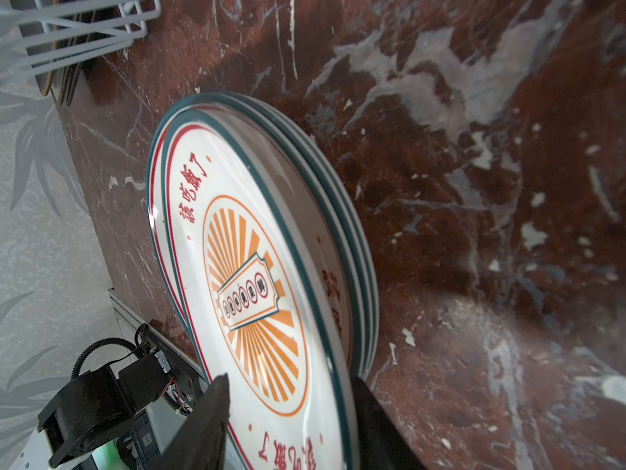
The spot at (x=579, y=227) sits 9.4 cm from the camera.
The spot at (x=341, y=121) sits 13.0 cm from the camera.
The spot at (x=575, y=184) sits 9.2 cm from the camera.
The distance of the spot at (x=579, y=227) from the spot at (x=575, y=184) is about 1.3 cm.
